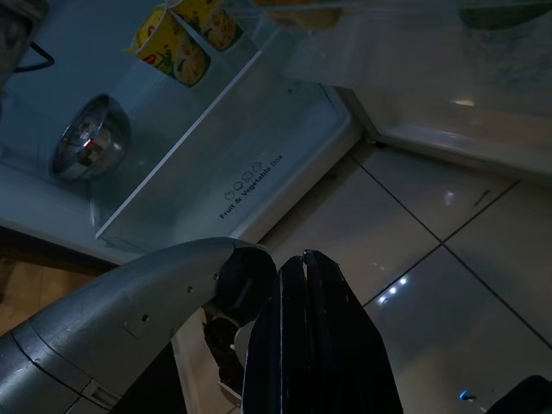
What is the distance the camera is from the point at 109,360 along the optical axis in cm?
28.6

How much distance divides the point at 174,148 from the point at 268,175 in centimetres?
20.3

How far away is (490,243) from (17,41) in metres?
0.582

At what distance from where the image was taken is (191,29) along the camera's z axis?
569 millimetres

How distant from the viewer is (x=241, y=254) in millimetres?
396

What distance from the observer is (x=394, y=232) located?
619 mm

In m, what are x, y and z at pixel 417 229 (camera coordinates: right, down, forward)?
(0.242, 0.047, 0.595)

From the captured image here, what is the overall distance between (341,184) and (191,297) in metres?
0.462

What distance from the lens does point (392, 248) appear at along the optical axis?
0.606m

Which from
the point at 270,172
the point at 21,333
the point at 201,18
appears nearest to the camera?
the point at 21,333

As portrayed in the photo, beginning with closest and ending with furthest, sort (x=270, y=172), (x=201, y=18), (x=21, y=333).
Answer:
(x=21, y=333) → (x=201, y=18) → (x=270, y=172)

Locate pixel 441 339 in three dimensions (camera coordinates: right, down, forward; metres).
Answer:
(0.236, 0.195, 0.495)

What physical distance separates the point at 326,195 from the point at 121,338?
524mm

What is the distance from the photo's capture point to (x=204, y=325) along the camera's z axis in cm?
45.2

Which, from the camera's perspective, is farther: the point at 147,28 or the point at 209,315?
the point at 147,28

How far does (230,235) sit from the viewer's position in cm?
72.8

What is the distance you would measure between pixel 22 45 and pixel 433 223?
57.2cm

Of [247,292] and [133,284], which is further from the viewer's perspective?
[247,292]

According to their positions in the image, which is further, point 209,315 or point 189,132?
point 189,132

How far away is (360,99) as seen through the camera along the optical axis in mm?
579

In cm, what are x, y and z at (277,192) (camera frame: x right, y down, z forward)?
(0.4, -1.9, 71.0)

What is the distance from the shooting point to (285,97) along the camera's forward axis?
61.5cm

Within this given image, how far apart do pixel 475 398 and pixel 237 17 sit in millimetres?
646
